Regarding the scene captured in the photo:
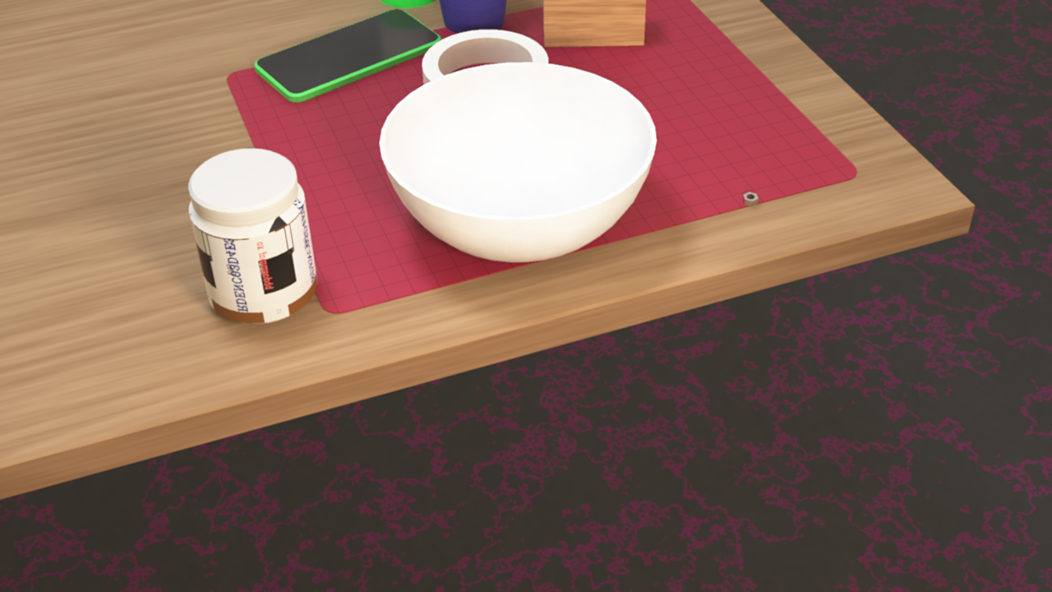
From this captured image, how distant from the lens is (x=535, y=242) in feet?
2.85

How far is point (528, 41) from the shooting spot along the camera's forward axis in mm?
1107

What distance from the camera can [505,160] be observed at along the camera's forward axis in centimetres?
100.1

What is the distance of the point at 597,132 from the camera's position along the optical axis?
982 millimetres

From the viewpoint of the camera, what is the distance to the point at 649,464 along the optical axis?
1.85 metres

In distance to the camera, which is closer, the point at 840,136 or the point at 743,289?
the point at 743,289

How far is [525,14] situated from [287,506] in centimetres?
86.8

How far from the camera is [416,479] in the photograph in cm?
183.5

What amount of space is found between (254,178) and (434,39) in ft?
1.12

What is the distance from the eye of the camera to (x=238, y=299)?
2.851 ft

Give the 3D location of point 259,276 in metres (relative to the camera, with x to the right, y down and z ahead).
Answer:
(-0.168, -0.012, 0.857)

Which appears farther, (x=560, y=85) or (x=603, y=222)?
(x=560, y=85)

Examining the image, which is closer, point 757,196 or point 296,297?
point 296,297

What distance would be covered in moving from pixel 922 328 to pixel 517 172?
3.986 ft

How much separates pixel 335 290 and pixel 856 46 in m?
1.97

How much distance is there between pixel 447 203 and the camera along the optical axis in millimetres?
969

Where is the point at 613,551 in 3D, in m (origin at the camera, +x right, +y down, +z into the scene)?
(0.112, 0.326, 1.739)
